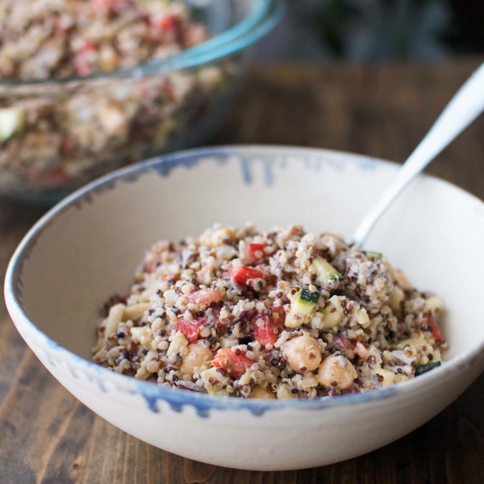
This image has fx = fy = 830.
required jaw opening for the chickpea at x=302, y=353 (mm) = 10
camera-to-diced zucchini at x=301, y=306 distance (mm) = 250
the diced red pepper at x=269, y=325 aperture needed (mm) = 9
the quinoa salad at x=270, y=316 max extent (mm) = 104
